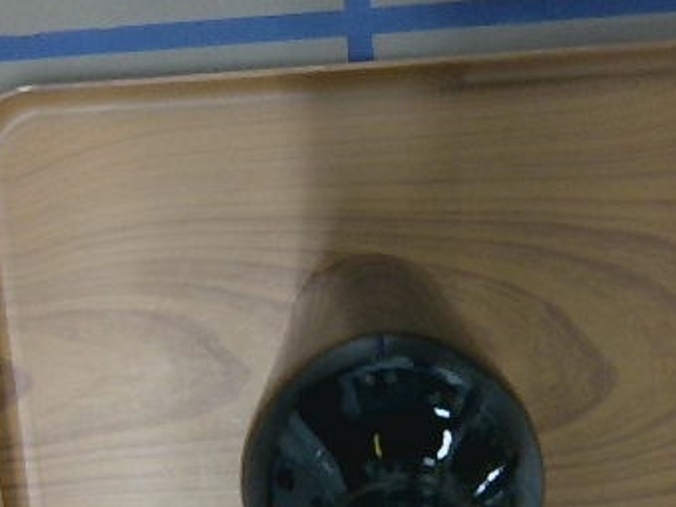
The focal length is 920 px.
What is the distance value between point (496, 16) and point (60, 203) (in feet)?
0.602

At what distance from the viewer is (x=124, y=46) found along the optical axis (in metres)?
0.360

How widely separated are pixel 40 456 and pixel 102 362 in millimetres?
47

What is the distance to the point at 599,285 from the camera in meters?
0.365

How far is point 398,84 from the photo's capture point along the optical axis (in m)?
0.359

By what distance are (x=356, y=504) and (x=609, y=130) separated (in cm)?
22.8

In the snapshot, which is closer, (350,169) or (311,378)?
(311,378)

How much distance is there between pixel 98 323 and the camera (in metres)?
0.366

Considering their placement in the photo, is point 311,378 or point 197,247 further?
point 197,247

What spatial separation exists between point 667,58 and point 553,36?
0.145ft

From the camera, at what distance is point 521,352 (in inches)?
14.44

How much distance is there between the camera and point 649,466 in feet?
1.214

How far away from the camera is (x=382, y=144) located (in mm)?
361

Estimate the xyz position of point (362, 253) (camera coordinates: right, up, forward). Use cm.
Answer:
(1.0, 0.0, 36.4)

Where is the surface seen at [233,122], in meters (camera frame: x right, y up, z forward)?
(-0.040, 0.051, 0.361)

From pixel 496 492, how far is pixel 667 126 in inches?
8.52

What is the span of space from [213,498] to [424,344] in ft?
0.658

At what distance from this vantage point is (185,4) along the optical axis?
0.359m

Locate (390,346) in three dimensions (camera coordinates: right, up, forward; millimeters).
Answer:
(12, -20, 200)

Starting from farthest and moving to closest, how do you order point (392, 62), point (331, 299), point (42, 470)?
1. point (42, 470)
2. point (392, 62)
3. point (331, 299)

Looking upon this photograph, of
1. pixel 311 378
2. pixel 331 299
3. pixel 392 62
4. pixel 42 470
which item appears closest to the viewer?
pixel 311 378

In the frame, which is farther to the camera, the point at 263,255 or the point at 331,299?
the point at 263,255

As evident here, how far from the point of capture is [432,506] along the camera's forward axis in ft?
0.574
